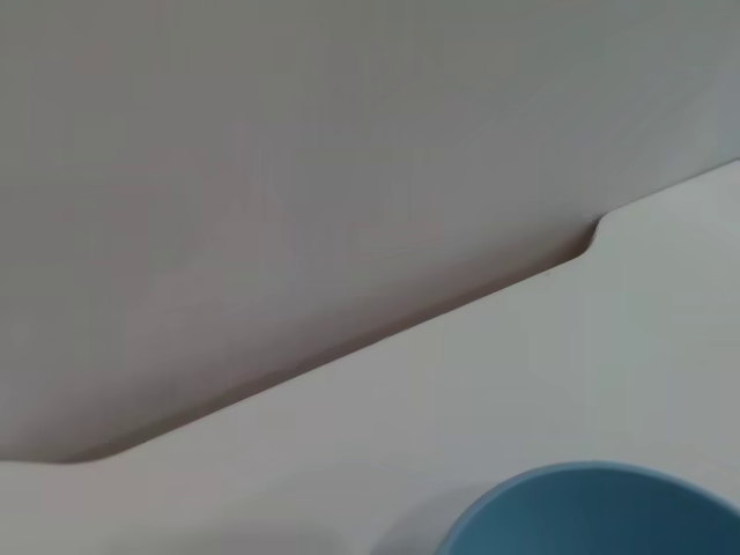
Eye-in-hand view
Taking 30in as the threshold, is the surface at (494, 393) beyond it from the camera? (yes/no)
No
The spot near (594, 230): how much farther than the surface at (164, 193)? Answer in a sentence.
From the viewpoint, the spot near (594, 230) is farther than the surface at (164, 193) by approximately 8.6in.
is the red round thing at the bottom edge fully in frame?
It's blue rather than red, and it's cut off by the frame.
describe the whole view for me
A white surface with a long, shallow cutout along its edge meets a plain grey-white panel, with a dark gap showing in the cutout. Part of a round blue object pokes in at the bottom right. The rest of the view is bare.
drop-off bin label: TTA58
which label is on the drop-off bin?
TTA58
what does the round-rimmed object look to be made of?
Plastic, by the look of it
